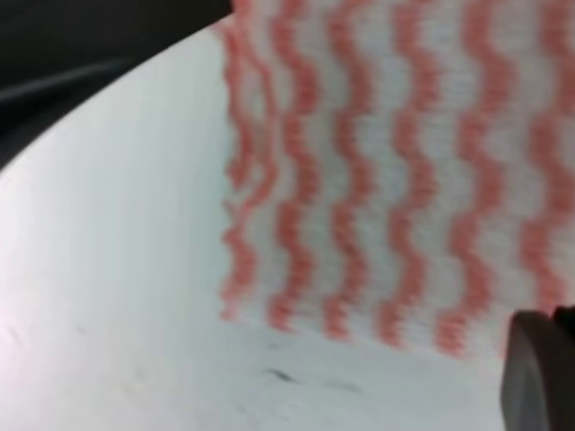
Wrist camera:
- the depth at pixel x=134, y=146? (in centimetres) Round it.
- About 19cm
- How far is pixel x=419, y=106 from me, looking through this camera? (in centimetres) Round it.
- About 15cm
- The cloth at x=425, y=148: less than 20cm from camera? (yes/no)
- Yes
- Looking at this photo, what's the depth of pixel x=208, y=180? (in centimetres) Round it.
- About 18cm
